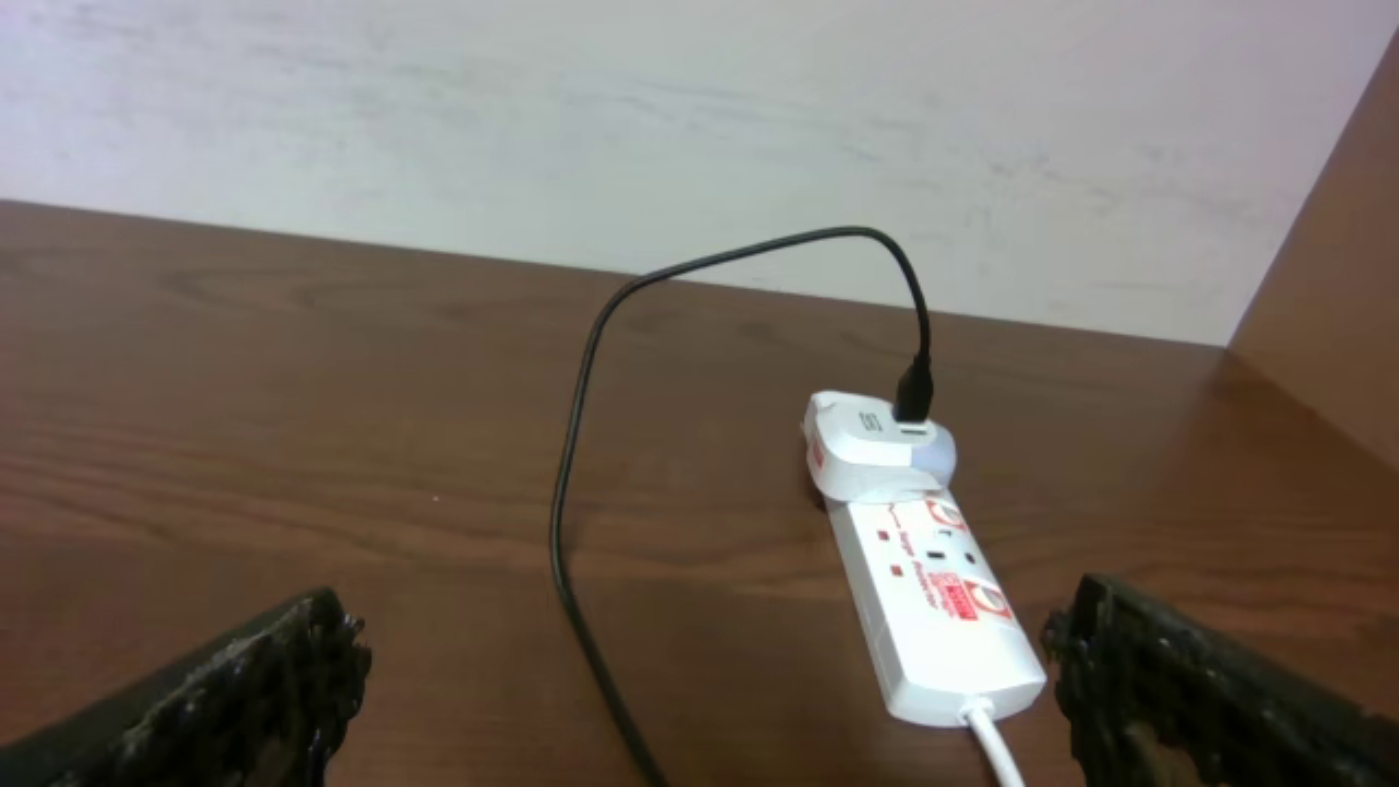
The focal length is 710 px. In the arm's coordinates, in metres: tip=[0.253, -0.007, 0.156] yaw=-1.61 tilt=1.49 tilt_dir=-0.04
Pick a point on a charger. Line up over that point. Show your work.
Charger: pixel (573, 440)
Going straight down, the gripper lands: below the picture
Offset right in the picture ≈ -0.049 m
Offset up in the picture ≈ 0.240 m
Picture right, in the arm's axes = (cos(yaw), sin(yaw)) = (cos(-1.61), sin(-1.61)) = (-0.039, -0.999)
Picture up, in the arm's axes = (-sin(yaw), cos(yaw)) = (0.999, -0.039)
Move = offset right · picture right + offset up · picture up = -0.049 · (-0.039, -0.999) + 0.240 · (0.999, -0.039) = (0.242, 0.040) m
New position = tip + move = (0.253, -0.007) + (0.242, 0.040) = (0.495, 0.033) m
Length of the move = √(0.242² + 0.040²) = 0.245 m
Lined up before moving (within 0.02 m)? 0.245 ≥ 0.02, so no
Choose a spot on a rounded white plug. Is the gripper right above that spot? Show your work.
Rounded white plug: pixel (875, 440)
Going straight down, the gripper lands: below the picture
Offset right in the picture ≈ 0.098 m
Offset up in the picture ≈ 0.223 m
Picture right, in the arm's axes = (cos(yaw), sin(yaw)) = (cos(-1.61), sin(-1.61)) = (-0.039, -0.999)
Picture up, in the arm's axes = (-sin(yaw), cos(yaw)) = (0.999, -0.039)
Move = offset right · picture right + offset up · picture up = 0.098 · (-0.039, -0.999) + 0.223 · (0.999, -0.039) = (0.219, -0.107) m
New position = tip + move = (0.253, -0.007) + (0.219, -0.107) = (0.472, -0.114) m
Length of the move = √(0.219² + (-0.107)²) = 0.244 m
Lined up (within 0.02 m)? 0.244 ≥ 0.02, so no
